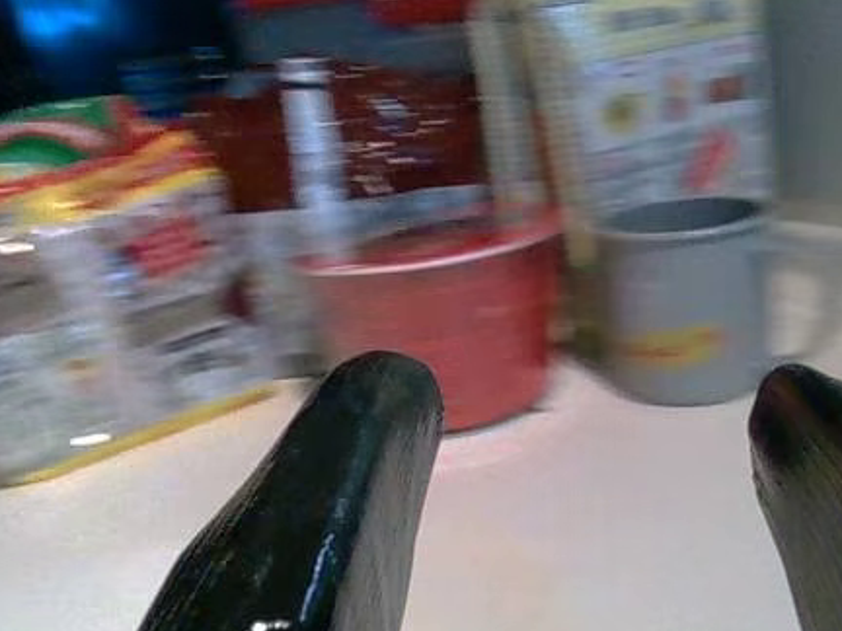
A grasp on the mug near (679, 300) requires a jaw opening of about 76 mm.
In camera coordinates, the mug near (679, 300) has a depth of 339 mm.
